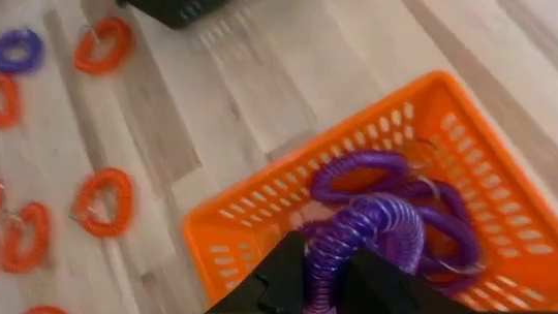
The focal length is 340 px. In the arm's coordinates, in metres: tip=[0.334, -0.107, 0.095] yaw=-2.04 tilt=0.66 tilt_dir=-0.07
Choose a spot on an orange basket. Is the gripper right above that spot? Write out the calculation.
Orange basket: pixel (541, 277)
Spot straight below the gripper: (356, 255)
Error right in the image: about 0.085 m
Error up in the image: about -0.013 m
Image right, in the arm's axes = (cos(yaw), sin(yaw)) = (cos(-2.04), sin(-2.04)) = (-0.452, -0.892)
Image up, in the arm's axes = (-sin(yaw), cos(yaw)) = (0.892, -0.452)
Move = error right * image right + error up * image up = 0.085 * (-0.452, -0.892) + (-0.013) * (0.892, -0.452) = (-0.050, -0.070) m
New position = tip + move = (0.334, -0.107) + (-0.050, -0.070) = (0.284, -0.177) m
Length of the move = sqrt((-0.050)^2 + (-0.070)^2) = 0.086 m
Lined up (within 0.02 m)? 0.086 >= 0.02, so no
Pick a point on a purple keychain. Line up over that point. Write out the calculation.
Purple keychain: pixel (20, 37)
Spot straight below the gripper: (356, 255)
Error right in the image: about -0.312 m
Error up in the image: about 0.212 m
Image right, in the arm's axes = (cos(yaw), sin(yaw)) = (cos(-2.04), sin(-2.04)) = (-0.452, -0.892)
Image up, in the arm's axes = (-sin(yaw), cos(yaw)) = (0.892, -0.452)
Move = error right * image right + error up * image up = -0.312 * (-0.452, -0.892) + 0.212 * (0.892, -0.452) = (0.330, 0.182) m
New position = tip + move = (0.334, -0.107) + (0.330, 0.182) = (0.664, 0.075) m
Length of the move = sqrt(0.330^2 + 0.182^2) = 0.377 m
Lined up before moving (within 0.02 m)? 0.377 >= 0.02, so no
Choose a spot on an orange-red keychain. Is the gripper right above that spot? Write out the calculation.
Orange-red keychain: pixel (112, 177)
Spot straight below the gripper: (356, 255)
Error right in the image: about -0.182 m
Error up in the image: about 0.061 m
Image right, in the arm's axes = (cos(yaw), sin(yaw)) = (cos(-2.04), sin(-2.04)) = (-0.452, -0.892)
Image up, in the arm's axes = (-sin(yaw), cos(yaw)) = (0.892, -0.452)
Move = error right * image right + error up * image up = -0.182 * (-0.452, -0.892) + 0.061 * (0.892, -0.452) = (0.137, 0.135) m
New position = tip + move = (0.334, -0.107) + (0.137, 0.135) = (0.471, 0.028) m
Length of the move = sqrt(0.137^2 + 0.135^2) = 0.192 m
Lined up (within 0.02 m)? 0.192 >= 0.02, so no
